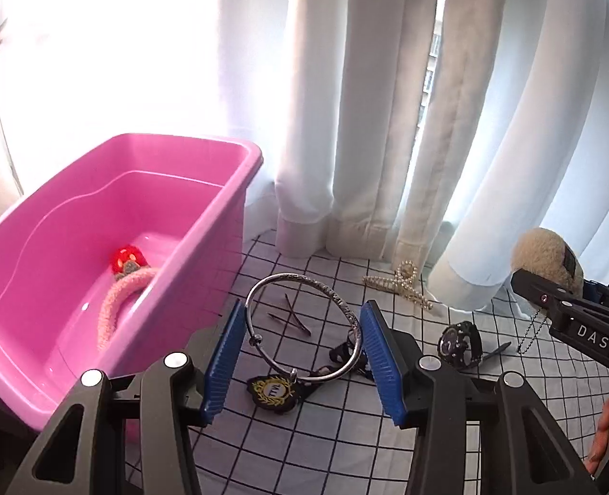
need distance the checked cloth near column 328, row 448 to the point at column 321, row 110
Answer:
Around 382 mm, point to point.
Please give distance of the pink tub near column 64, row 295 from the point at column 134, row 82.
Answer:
My estimate is 333 mm.
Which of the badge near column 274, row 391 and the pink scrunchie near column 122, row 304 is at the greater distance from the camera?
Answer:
I'd go with the pink scrunchie.
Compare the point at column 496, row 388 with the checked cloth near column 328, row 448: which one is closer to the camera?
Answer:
The point at column 496, row 388, I think.
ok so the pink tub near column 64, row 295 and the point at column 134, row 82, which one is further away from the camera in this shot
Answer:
the point at column 134, row 82
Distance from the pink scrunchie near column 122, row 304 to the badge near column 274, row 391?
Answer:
About 235 mm.
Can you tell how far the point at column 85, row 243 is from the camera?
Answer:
It's 331 mm away.
